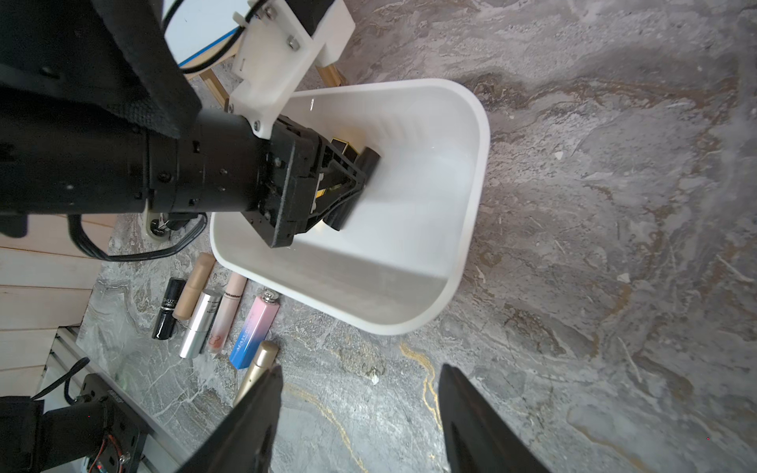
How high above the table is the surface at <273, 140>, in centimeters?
12.6 cm

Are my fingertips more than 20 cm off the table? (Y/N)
N

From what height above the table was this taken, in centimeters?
22.0 cm

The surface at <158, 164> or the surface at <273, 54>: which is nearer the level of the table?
the surface at <273, 54>

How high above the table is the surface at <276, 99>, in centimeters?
13.2 cm

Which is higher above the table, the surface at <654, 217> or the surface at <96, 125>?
the surface at <96, 125>

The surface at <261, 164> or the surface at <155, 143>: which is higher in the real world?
the surface at <155, 143>

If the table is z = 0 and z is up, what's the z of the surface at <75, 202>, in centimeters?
18.4 cm

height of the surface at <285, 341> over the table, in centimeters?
0.0 cm

